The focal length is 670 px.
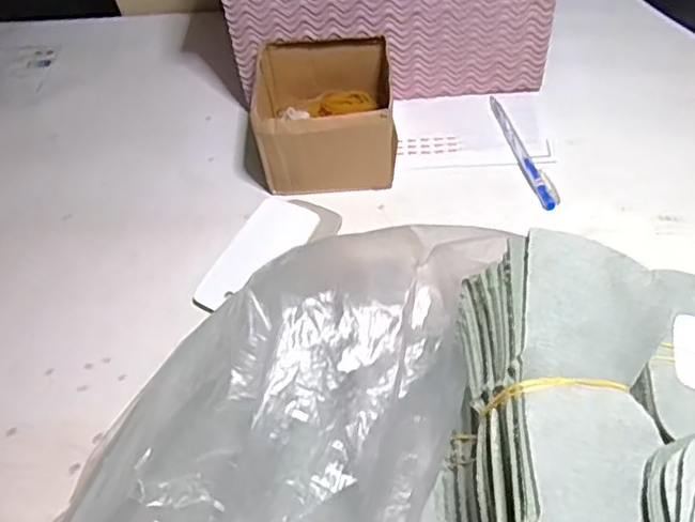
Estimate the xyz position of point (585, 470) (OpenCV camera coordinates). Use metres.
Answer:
(0.093, 0.082, 0.264)

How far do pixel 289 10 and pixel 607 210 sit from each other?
291 mm

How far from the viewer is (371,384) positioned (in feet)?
0.936

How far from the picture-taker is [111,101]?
647mm

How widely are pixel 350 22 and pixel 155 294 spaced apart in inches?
10.33

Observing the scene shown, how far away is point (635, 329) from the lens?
308 mm

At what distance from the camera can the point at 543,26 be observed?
1.784 feet

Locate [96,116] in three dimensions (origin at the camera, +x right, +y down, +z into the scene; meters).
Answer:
(-0.236, -0.137, 0.635)

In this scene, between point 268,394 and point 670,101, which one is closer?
point 268,394

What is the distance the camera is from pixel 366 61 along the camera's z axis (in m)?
0.566

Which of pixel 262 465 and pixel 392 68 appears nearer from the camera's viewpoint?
pixel 262 465

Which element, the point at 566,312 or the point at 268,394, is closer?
the point at 268,394

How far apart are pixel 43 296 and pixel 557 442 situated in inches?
15.27

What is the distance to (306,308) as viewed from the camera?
294 mm

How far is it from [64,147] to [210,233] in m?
0.187

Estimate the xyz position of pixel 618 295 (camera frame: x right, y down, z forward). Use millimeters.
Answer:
(127, 16, 315)

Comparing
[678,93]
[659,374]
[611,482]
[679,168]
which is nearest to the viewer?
[611,482]

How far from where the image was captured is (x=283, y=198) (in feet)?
1.742

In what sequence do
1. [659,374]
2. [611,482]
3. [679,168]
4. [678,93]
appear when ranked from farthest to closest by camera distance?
1. [678,93]
2. [679,168]
3. [659,374]
4. [611,482]

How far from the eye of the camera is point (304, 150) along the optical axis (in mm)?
502

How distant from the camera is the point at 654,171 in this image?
20.94 inches

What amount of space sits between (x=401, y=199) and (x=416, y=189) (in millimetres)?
16
